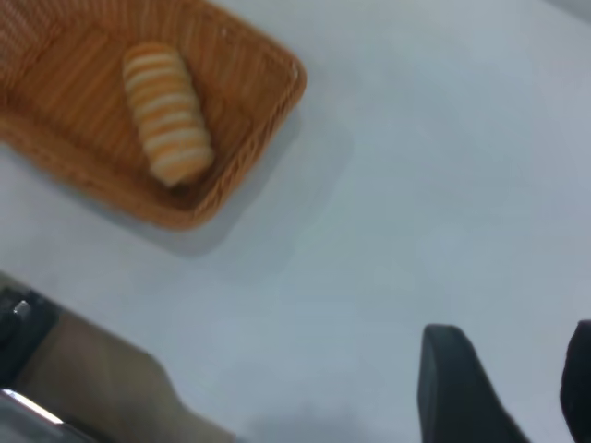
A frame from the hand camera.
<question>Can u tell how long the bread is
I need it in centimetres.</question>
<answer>13.9cm</answer>
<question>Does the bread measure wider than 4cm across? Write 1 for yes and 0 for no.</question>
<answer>1</answer>
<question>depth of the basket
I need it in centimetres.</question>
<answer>55.2cm</answer>
